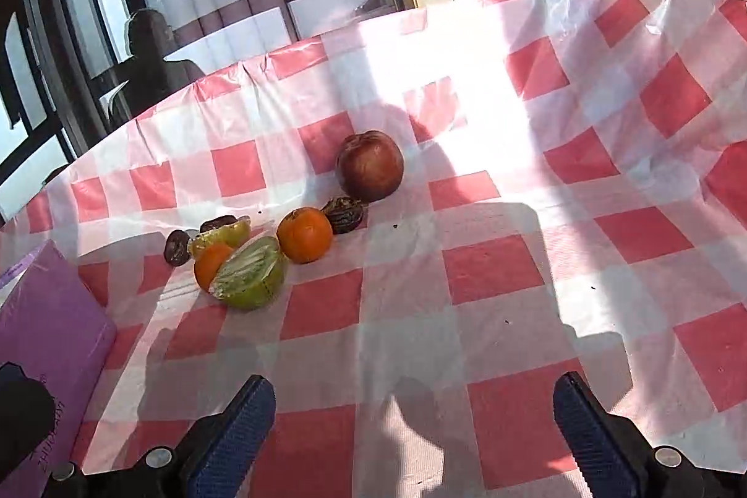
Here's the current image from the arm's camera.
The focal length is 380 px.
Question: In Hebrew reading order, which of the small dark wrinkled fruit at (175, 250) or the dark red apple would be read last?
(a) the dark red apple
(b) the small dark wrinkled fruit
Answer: b

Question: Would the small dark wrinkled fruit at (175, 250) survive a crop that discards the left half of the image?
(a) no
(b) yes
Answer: a

